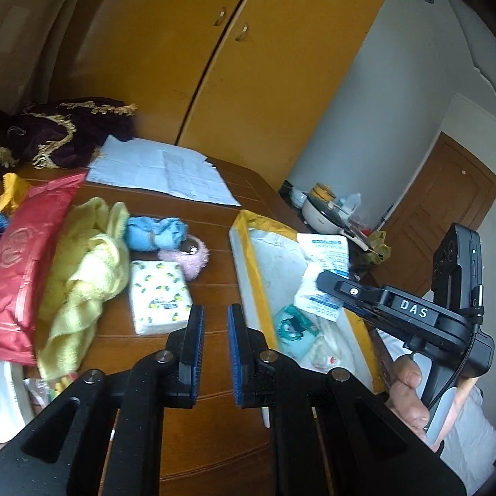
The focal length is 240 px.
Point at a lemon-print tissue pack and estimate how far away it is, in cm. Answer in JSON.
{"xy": [158, 298], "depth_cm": 20.5}
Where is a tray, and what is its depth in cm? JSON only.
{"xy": [253, 275], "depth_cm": 25.7}
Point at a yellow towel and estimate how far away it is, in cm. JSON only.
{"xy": [89, 267], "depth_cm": 17.5}
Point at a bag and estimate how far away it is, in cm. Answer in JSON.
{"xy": [326, 260], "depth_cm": 20.1}
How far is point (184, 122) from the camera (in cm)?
59.1
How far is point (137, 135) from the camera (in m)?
0.576
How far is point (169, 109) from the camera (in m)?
0.551
